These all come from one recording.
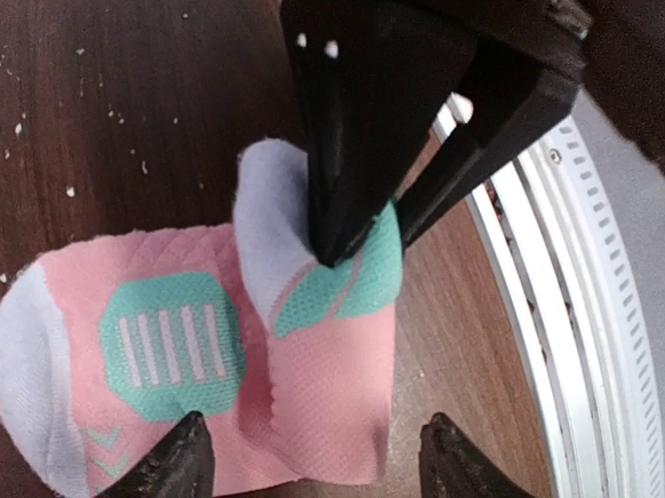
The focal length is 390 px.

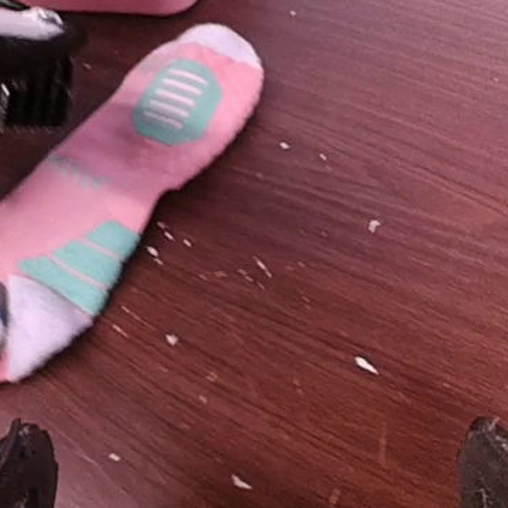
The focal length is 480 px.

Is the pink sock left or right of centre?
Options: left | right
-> left
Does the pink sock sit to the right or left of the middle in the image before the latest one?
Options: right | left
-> left
